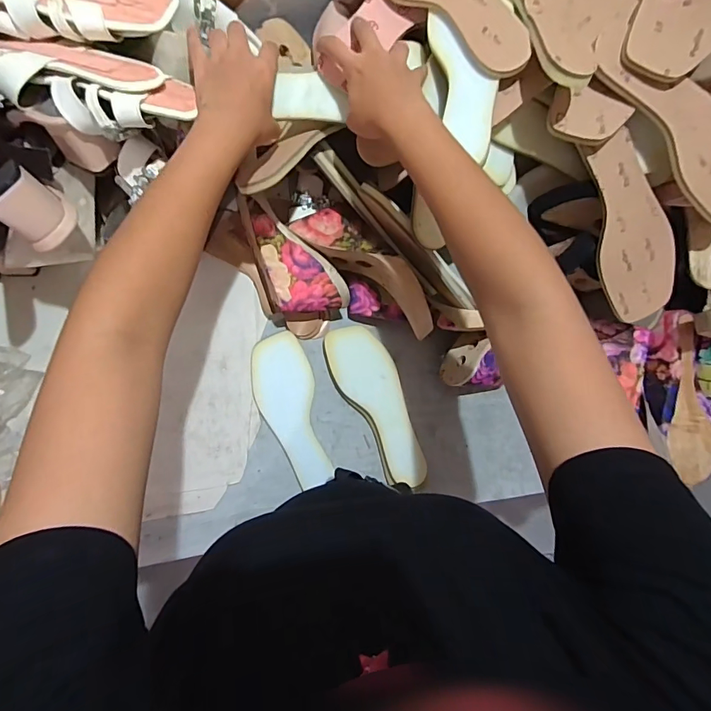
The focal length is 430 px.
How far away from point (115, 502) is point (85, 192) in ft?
1.381

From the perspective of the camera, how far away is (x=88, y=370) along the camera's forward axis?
0.260 m

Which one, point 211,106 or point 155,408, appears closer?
point 155,408

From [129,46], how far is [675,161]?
581mm

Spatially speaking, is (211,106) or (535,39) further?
(535,39)

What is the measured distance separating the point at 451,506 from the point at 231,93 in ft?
1.303

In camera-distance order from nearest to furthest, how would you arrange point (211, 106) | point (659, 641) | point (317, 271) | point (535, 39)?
point (659, 641), point (211, 106), point (535, 39), point (317, 271)

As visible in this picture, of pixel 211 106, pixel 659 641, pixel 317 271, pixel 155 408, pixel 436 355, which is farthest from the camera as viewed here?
pixel 436 355

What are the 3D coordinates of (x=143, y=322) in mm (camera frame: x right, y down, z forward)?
(-146, -23, 298)

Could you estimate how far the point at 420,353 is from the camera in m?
0.628

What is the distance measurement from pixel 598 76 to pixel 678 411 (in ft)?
1.318

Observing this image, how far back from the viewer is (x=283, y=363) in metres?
0.592

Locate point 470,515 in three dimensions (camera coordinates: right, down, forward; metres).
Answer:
(0.088, 0.122, 0.330)

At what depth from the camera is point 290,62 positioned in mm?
580

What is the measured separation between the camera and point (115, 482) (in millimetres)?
235

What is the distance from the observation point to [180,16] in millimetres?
491

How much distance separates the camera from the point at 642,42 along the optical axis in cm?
41.6

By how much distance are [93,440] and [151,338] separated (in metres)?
0.089

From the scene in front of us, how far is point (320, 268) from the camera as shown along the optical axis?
0.548 m

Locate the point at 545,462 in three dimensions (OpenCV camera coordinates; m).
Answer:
(0.124, 0.070, 0.282)

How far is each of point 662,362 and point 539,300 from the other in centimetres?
37.1

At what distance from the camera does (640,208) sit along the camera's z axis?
48.3 cm
